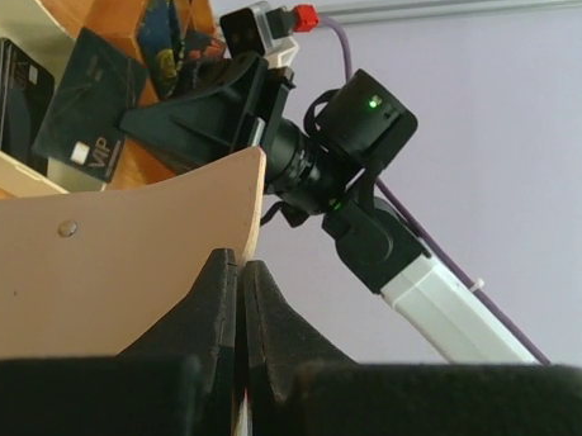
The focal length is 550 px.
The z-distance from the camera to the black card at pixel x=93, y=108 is 33cm.
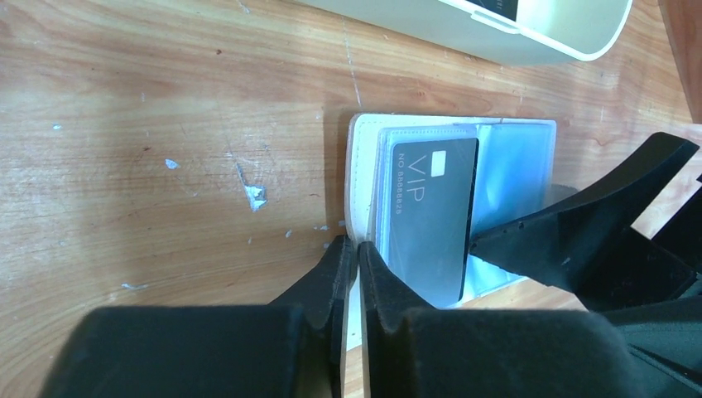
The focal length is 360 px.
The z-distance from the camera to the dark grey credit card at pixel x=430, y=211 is 16cm.
